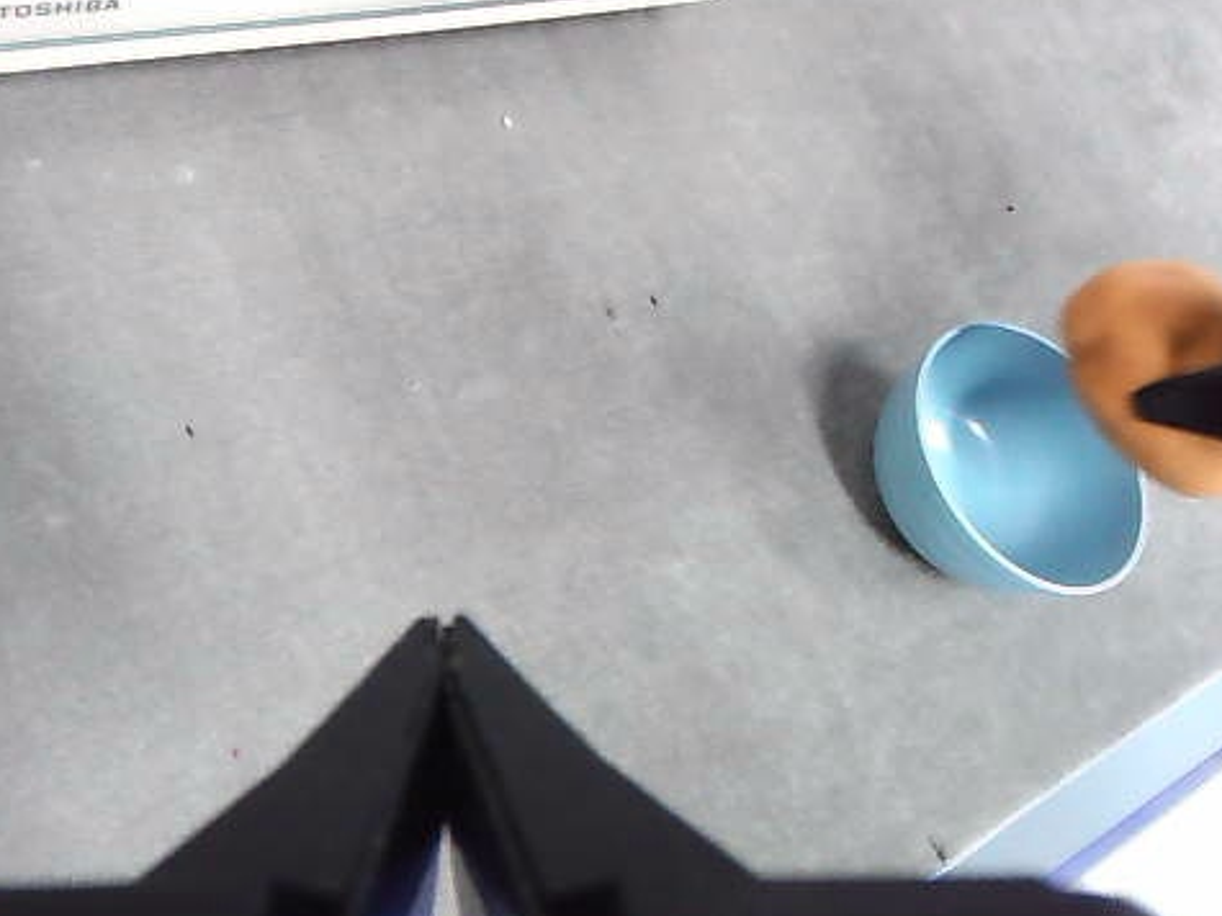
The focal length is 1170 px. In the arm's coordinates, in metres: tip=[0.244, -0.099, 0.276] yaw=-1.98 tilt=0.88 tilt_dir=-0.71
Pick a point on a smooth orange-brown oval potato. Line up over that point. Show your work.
Smooth orange-brown oval potato: pixel (1146, 322)
Spot straight below the gripper: (144, 906)
Offset right in the image ≈ 0.290 m
Offset up in the image ≈ 0.175 m
Image right, in the arm's axes = (cos(yaw), sin(yaw)) = (cos(-1.98), sin(-1.98)) = (-0.398, -0.917)
Image up, in the arm's axes = (-sin(yaw), cos(yaw)) = (0.917, -0.398)
Move = offset right × image right + offset up × image up = 0.290 × (-0.398, -0.917) + 0.175 × (0.917, -0.398) = (0.045, -0.336) m
New position = tip + move = (0.244, -0.099) + (0.045, -0.336) = (0.289, -0.435) m
Length of the move = √(0.045² + (-0.336)²) = 0.339 m
Lined up before moving (within 0.02 m)? 0.339 ≥ 0.02, so no
